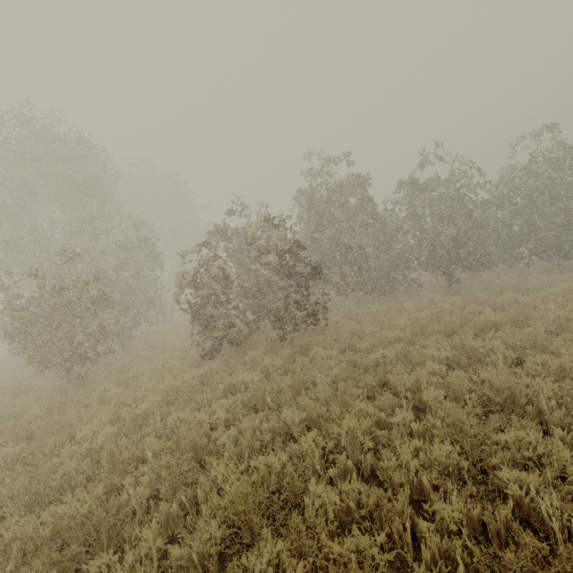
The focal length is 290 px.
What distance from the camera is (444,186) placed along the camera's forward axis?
12938mm

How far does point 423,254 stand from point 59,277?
52.6 ft

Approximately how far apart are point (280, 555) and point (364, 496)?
3.63ft

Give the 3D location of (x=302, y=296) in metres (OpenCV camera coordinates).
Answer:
(0.51, 0.33, 9.26)

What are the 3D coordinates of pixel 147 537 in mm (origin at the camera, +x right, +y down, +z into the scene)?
(-1519, 2739, 3125)

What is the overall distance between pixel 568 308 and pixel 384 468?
9287mm

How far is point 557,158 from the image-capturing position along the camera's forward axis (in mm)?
13633

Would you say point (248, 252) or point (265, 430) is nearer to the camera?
point (265, 430)

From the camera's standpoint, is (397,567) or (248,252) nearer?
(397,567)

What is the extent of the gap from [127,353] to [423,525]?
427 inches

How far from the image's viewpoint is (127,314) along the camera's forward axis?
535 inches

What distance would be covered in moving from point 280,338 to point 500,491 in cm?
660

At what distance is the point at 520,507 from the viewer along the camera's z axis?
10.7 ft

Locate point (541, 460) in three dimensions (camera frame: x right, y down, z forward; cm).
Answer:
(353, 241, 397)

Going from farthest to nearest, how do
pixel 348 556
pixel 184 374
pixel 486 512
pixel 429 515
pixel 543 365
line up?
pixel 184 374 → pixel 543 365 → pixel 429 515 → pixel 486 512 → pixel 348 556

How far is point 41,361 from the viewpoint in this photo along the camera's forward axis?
9.49 metres

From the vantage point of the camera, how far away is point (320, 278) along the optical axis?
28.0ft

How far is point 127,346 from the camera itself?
13148 mm

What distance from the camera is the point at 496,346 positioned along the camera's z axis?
22.2 ft

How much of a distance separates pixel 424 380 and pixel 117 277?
13.2 metres

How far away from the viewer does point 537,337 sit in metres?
6.64

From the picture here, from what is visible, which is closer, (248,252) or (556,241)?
(248,252)

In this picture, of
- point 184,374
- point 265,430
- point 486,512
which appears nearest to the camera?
point 486,512
